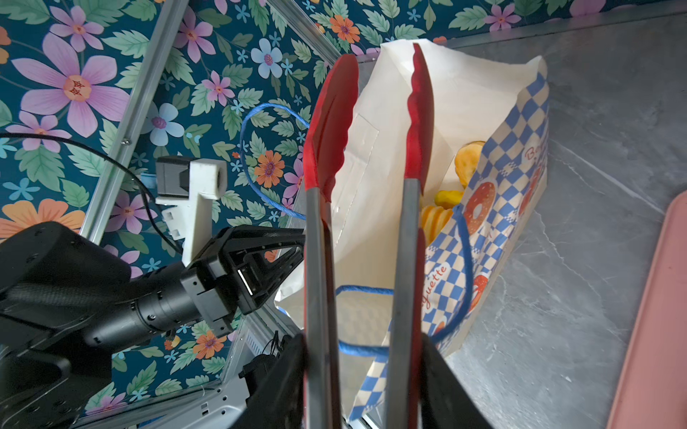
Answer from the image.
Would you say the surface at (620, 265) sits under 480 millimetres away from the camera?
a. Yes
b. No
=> a.
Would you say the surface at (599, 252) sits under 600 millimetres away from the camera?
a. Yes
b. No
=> a.
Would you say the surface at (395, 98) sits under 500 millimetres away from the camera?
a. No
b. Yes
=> b.
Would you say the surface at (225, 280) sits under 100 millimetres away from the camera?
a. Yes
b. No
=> b.
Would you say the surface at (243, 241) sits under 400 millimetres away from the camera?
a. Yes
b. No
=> a.
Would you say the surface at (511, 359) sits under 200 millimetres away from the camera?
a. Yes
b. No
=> b.
